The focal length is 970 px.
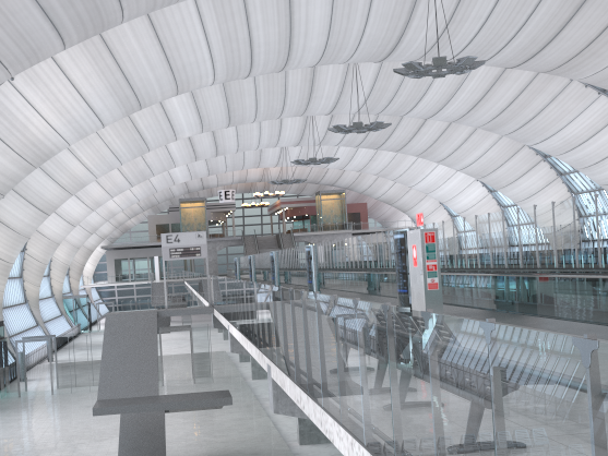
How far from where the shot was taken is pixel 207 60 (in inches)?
1852

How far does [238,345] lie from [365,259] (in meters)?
15.0

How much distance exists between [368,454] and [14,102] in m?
39.6

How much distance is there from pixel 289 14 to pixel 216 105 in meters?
20.0

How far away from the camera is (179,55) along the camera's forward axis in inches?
1801

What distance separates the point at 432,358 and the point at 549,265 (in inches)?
599

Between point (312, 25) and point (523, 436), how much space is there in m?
44.0

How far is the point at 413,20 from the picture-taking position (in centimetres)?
4731

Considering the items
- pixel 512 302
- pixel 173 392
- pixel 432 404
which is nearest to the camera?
pixel 432 404

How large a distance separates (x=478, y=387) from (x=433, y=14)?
44.6 m

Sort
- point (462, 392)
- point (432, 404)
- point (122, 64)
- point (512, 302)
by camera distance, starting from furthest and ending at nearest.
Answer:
1. point (122, 64)
2. point (512, 302)
3. point (432, 404)
4. point (462, 392)

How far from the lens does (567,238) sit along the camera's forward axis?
733 inches

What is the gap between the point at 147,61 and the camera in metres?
45.3

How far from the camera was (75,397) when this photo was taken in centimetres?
4967

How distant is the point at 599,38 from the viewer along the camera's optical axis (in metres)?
49.1

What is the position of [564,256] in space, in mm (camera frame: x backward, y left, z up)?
(-18771, -5017, -560)

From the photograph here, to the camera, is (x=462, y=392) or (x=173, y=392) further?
(x=173, y=392)

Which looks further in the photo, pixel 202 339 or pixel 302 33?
pixel 202 339

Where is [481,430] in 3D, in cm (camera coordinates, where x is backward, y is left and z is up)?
(-420, -77, -88)

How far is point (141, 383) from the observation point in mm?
27049

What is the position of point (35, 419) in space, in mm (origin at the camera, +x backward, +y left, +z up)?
(-42871, 12025, -8578)

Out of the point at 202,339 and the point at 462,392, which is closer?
the point at 462,392

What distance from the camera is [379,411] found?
6333mm
